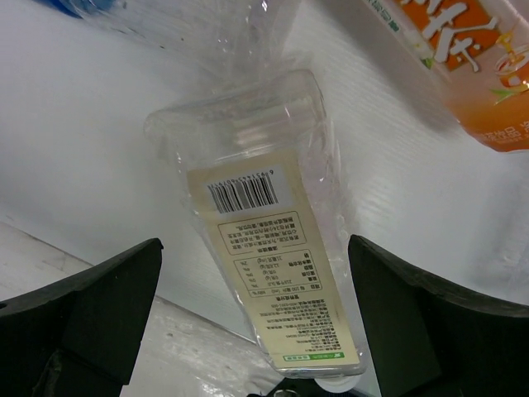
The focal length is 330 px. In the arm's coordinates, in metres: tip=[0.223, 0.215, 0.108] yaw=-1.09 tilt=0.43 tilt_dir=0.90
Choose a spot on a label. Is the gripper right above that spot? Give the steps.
Label: at (252, 203)
Where the gripper would land: (254, 243)
Gap right in the picture ~ 0.000 m
Gap up in the picture ~ 0.021 m
Picture right, in the arm's axes = (cos(yaw), sin(yaw)) = (cos(-1.09), sin(-1.09)) = (0.462, -0.887)
Picture up, in the arm's axes = (-sin(yaw), cos(yaw)) = (0.887, 0.462)
Move = gap right * picture right + gap up * picture up = 0.000 * (0.462, -0.887) + 0.021 * (0.887, 0.462) = (0.019, 0.010) m
Target = tip + move = (0.223, 0.215) + (0.019, 0.010) = (0.242, 0.225) m
Length of the move = sqrt(0.019**2 + 0.010**2) = 0.021 m
Lined up (within 0.02 m)? 0.021 >= 0.02, so no
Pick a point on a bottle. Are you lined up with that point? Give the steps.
Bottle: at (471, 43)
Where the gripper would land: (254, 243)
Gap right in the picture ~ 0.078 m
Gap up in the picture ~ 0.081 m
Picture right, in the arm's axes = (cos(yaw), sin(yaw)) = (cos(-1.09), sin(-1.09)) = (0.462, -0.887)
Picture up, in the arm's axes = (-sin(yaw), cos(yaw)) = (0.887, 0.462)
Move = gap right * picture right + gap up * picture up = 0.078 * (0.462, -0.887) + 0.081 * (0.887, 0.462) = (0.108, -0.032) m
Target = tip + move = (0.223, 0.215) + (0.108, -0.032) = (0.331, 0.183) m
Length of the move = sqrt(0.108**2 + (-0.032)**2) = 0.113 m
Lined up (within 0.02 m)? 0.113 >= 0.02, so no
